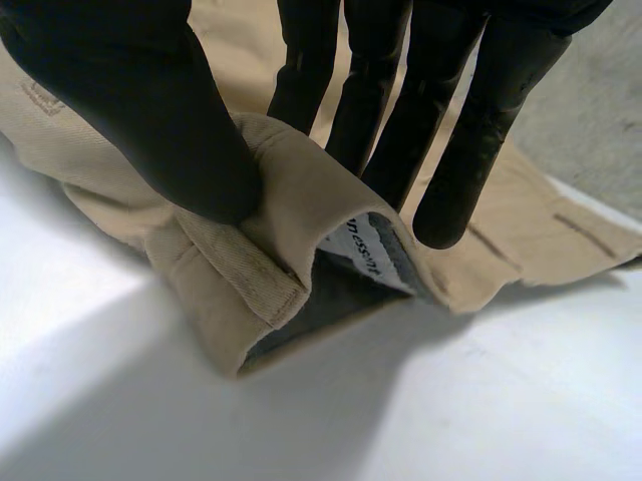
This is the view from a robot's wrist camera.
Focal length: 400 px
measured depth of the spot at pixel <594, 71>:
0.552m.
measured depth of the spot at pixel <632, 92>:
0.542m.
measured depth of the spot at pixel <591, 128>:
0.577m.
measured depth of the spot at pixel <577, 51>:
0.553m.
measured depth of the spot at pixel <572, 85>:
0.569m.
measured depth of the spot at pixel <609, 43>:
0.535m.
